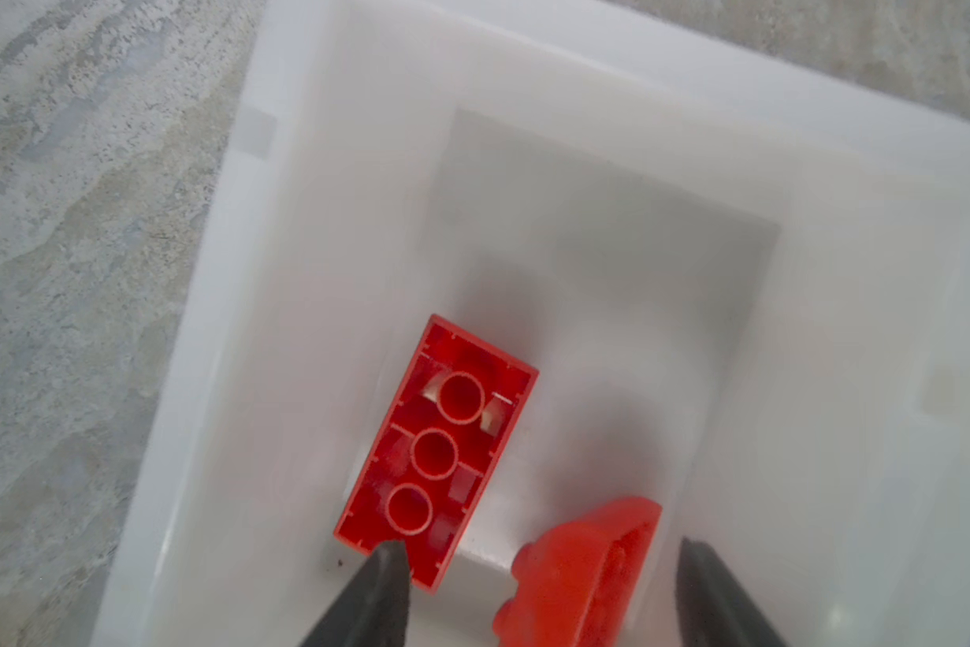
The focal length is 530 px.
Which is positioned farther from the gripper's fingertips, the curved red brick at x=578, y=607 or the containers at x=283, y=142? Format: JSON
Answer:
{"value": "containers"}
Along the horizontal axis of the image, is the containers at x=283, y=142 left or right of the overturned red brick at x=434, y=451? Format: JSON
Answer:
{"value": "left"}
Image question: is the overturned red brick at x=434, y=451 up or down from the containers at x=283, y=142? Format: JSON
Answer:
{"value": "down"}
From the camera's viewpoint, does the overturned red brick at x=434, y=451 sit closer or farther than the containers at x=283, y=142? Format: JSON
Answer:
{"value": "farther"}
